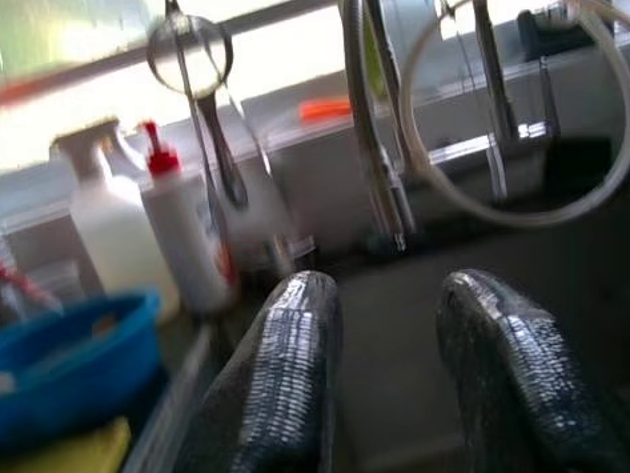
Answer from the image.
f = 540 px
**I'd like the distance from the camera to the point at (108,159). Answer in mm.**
The camera is 531 mm from the point at (108,159).

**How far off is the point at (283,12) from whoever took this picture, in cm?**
It's roughly 54.9 cm from the lens.

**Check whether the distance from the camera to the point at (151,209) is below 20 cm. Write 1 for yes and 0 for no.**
0

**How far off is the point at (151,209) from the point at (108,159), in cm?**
Best guess: 8.0 cm.

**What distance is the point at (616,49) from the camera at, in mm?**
Looks like 518 mm.

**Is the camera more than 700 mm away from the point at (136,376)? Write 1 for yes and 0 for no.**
0

